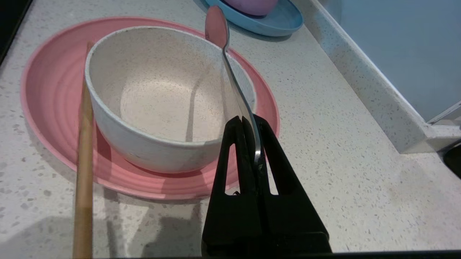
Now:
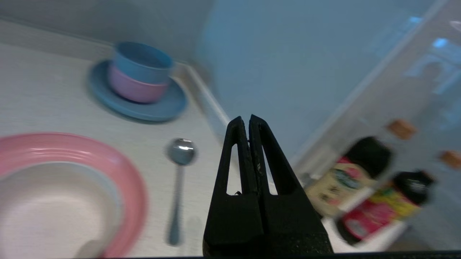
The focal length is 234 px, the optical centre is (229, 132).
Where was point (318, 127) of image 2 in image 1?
out of view
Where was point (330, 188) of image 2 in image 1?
out of view
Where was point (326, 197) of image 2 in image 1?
out of view
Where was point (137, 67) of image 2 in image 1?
out of view
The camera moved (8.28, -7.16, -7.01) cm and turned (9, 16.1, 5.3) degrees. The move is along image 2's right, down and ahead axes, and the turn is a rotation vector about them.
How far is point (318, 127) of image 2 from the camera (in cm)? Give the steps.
Same point in image 1: out of view, so can't triangulate
Depth ≈ 35.1 cm
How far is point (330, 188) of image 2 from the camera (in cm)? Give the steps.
Same point in image 1: out of view, so can't triangulate
Depth ≈ 40.2 cm
